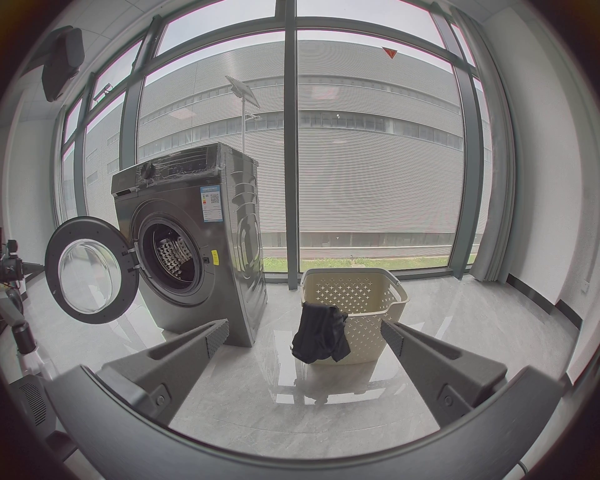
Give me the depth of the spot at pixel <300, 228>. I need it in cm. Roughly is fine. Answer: It's 112 cm away.
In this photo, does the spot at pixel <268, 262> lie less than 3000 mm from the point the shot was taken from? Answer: yes
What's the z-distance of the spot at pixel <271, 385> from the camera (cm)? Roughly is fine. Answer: Estimated at 50 cm.
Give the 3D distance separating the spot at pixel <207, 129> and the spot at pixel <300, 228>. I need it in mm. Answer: approx 1000 mm
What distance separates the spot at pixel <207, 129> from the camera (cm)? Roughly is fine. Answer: 93 cm from the camera.
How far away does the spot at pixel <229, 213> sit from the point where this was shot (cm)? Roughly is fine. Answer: I'd say 49 cm.
